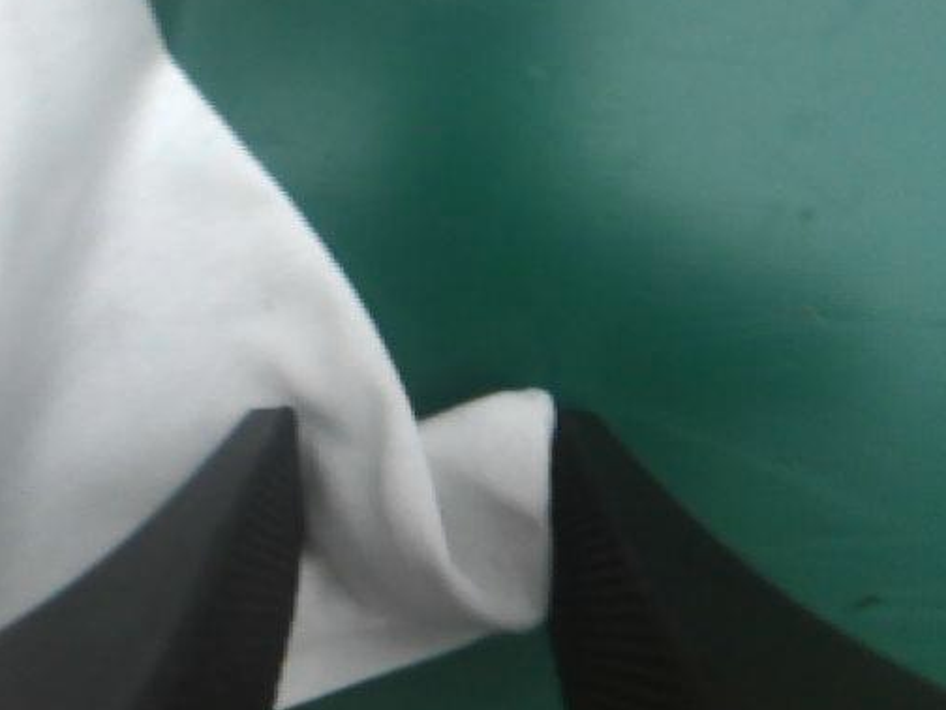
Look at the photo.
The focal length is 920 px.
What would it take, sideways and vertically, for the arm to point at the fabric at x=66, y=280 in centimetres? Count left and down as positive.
[+4.4, -2.7]
